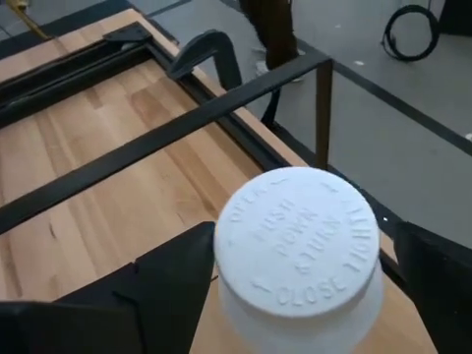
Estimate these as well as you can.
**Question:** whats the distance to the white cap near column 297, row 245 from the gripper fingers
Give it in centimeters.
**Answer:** ~1.4 cm

